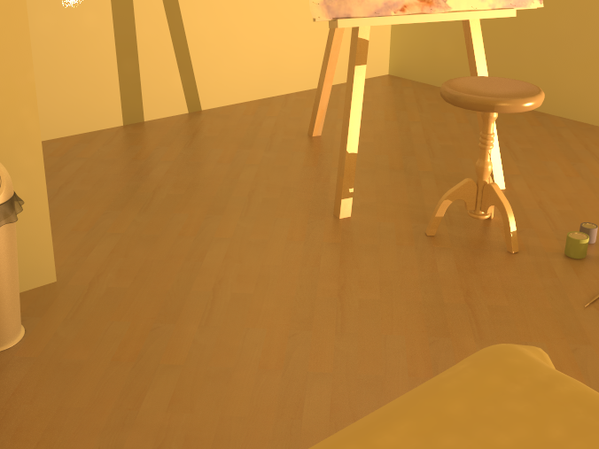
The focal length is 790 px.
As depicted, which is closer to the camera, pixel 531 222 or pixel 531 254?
pixel 531 254

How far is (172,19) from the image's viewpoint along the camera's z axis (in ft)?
13.3

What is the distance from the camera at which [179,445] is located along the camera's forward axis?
70.5 inches

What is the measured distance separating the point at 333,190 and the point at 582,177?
113cm

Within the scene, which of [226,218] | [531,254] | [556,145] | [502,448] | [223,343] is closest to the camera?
[502,448]

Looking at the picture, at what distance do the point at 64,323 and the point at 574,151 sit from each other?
2.59 m

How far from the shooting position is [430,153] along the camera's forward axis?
372 centimetres

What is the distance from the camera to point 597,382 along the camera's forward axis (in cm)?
203

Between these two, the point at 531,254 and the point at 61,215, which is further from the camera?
the point at 61,215

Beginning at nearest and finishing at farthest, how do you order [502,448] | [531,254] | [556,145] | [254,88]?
[502,448]
[531,254]
[556,145]
[254,88]

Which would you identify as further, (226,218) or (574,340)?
(226,218)

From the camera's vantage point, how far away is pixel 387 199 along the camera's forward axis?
10.4ft

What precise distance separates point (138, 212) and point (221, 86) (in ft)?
5.18

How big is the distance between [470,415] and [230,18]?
345 cm

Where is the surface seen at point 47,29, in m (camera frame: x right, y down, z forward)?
(-1.17, -0.91, 3.64)

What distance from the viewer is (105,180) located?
131 inches

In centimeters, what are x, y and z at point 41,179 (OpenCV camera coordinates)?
(-77, -14, 235)

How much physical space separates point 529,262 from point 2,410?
5.57 ft

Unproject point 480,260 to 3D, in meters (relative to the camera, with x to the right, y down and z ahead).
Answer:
(0.62, 0.12, 2.67)

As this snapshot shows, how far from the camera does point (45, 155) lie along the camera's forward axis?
361cm

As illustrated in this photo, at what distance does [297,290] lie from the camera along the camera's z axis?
2456mm

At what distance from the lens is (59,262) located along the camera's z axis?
2614mm

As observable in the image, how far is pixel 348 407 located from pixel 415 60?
11.6 feet
